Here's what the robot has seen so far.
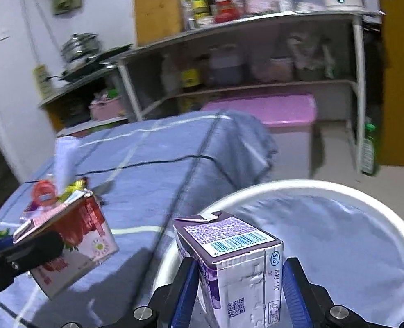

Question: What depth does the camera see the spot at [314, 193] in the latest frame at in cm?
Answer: That's 26.6 cm.

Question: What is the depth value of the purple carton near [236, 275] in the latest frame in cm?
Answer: The depth is 9.9 cm.

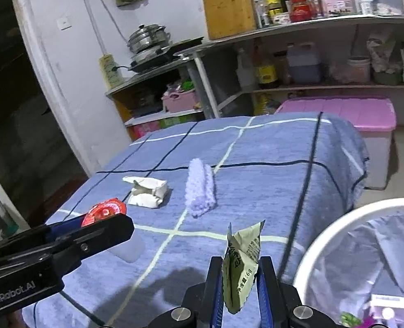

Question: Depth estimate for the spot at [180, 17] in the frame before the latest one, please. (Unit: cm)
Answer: That's 124.7 cm.

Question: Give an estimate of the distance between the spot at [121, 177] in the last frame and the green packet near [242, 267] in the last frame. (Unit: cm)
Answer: Somewhere around 50.9 cm.

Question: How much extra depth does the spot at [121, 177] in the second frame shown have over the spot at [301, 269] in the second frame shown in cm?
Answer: Estimated 36.7 cm.

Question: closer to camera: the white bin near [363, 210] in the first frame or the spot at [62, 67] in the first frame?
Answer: Looks like the white bin near [363, 210] in the first frame.

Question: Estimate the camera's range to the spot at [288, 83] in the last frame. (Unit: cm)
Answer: Around 123.7 cm.

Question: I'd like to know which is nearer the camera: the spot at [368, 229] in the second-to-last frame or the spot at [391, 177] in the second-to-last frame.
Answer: Looks like the spot at [368, 229] in the second-to-last frame.

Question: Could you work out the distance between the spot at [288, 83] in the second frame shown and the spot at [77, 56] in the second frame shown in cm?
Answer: roughly 126.0 cm

